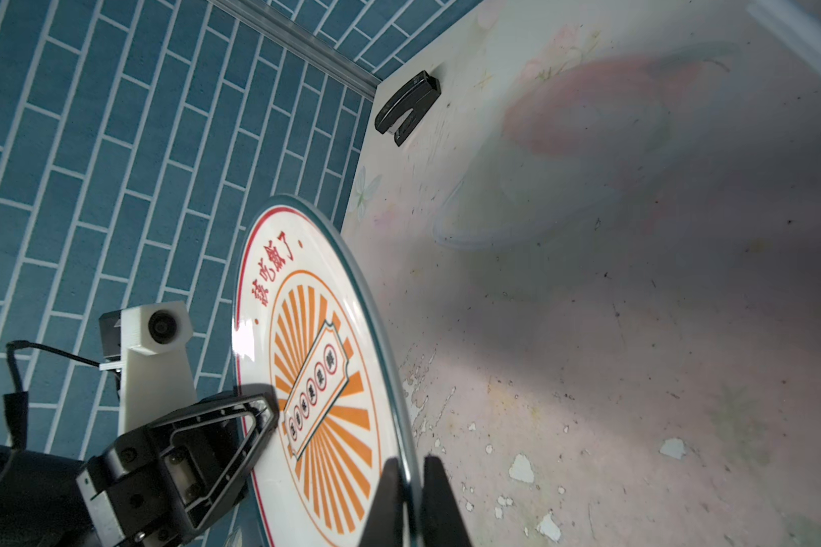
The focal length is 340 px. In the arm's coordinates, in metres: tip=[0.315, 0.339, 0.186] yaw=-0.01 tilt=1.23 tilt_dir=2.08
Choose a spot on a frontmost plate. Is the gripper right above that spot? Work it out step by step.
Frontmost plate: pixel (309, 333)
Going straight down, the gripper lands at: (666, 472)
Error right in the picture ≈ -0.060 m
Error up in the picture ≈ 0.053 m
Picture right, in the arm's axes = (cos(yaw), sin(yaw)) = (cos(-0.01), sin(-0.01)) = (1.000, -0.010)
Picture up, in the arm's axes = (-sin(yaw), cos(yaw)) = (0.010, 1.000)
Move = error right × picture right + error up × picture up = -0.060 × (1.000, -0.010) + 0.053 × (0.010, 1.000) = (-0.059, 0.054) m
New position = tip + move = (0.315, 0.339) + (-0.059, 0.054) = (0.256, 0.393) m
Distance to move = √((-0.059)² + 0.054²) = 0.080 m
Lined up (within 0.02 m)? 0.080 ≥ 0.02, so no
